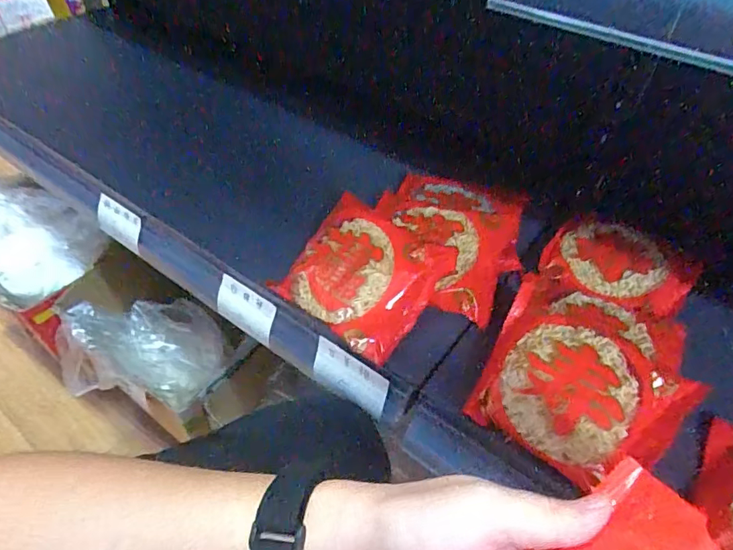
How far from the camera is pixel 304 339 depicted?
0.418 meters

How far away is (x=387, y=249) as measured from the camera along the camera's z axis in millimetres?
400

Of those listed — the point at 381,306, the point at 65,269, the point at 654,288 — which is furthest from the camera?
the point at 65,269

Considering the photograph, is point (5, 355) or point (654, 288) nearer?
point (654, 288)

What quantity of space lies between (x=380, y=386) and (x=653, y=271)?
10.53 inches

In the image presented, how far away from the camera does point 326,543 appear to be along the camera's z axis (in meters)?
0.229

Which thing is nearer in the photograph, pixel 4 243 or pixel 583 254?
pixel 583 254

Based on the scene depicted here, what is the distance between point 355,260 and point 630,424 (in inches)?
9.12

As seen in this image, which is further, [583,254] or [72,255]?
[72,255]

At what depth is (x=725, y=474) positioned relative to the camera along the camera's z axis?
32.9cm

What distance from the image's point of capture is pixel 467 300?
1.334 ft

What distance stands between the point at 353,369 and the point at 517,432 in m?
0.129

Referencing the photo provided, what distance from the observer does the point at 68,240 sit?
2.540ft

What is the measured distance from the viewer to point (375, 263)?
1.298 feet

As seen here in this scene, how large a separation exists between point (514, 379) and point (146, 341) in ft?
1.759

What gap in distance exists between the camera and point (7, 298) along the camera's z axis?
2.366ft

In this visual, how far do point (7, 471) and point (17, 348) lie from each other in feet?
3.056

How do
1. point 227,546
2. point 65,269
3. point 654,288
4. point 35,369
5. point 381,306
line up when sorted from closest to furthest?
point 227,546
point 381,306
point 654,288
point 65,269
point 35,369

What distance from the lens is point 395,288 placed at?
0.388 meters

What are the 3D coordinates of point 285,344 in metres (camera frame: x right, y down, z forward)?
(-0.073, 0.062, 0.436)

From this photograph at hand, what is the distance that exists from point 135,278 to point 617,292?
0.635 metres

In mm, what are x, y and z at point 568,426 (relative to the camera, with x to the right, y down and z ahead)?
(135, 101, 325)

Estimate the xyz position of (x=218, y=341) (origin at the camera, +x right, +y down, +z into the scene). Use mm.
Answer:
(-212, 96, 696)
